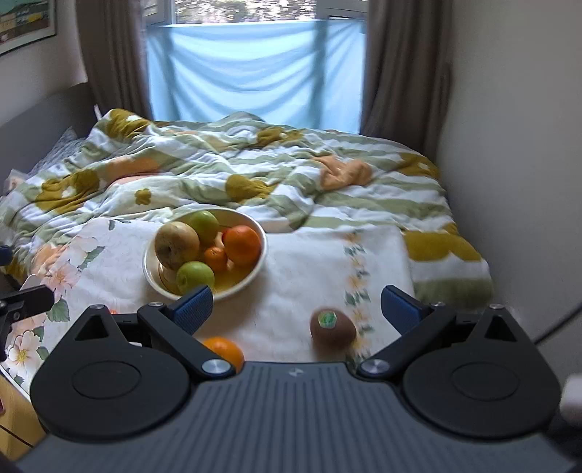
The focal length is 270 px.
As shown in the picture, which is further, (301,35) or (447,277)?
(301,35)

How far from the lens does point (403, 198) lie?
82.9 cm

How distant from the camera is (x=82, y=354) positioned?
0.048m

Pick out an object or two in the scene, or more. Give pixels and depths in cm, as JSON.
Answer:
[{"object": "kiwi", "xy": [333, 329], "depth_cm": 28.4}]

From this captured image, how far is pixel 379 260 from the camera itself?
0.411 metres

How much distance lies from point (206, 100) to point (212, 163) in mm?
764

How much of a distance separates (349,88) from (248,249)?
130.0 cm

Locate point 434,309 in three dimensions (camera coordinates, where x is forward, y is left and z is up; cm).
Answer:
(8.5, -5.1, -3.1)

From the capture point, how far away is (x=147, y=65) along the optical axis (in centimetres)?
117.8

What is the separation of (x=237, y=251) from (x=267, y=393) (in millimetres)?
329

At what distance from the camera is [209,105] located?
1.457 meters

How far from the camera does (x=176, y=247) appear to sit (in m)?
0.344

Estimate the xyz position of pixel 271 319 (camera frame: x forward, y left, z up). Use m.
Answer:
(0.333, 0.029, -0.123)

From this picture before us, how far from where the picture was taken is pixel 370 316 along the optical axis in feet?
1.100

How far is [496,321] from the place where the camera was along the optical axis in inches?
2.74

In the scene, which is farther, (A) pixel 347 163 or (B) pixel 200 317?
(A) pixel 347 163

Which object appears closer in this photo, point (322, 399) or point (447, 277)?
point (322, 399)

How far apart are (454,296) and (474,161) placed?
2.113 ft
